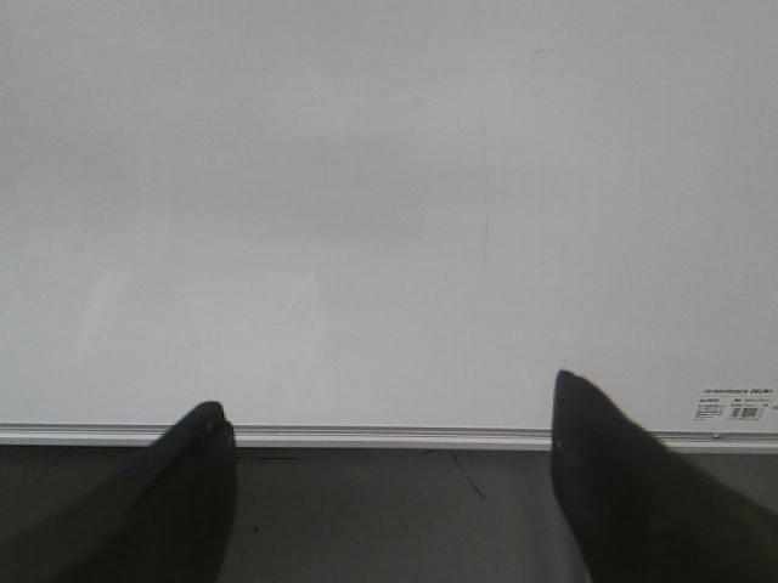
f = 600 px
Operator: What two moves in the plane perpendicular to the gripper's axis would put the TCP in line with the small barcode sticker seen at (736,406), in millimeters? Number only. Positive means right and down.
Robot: (230, 152)
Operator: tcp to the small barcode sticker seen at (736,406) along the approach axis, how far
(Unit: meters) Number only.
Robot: 0.252
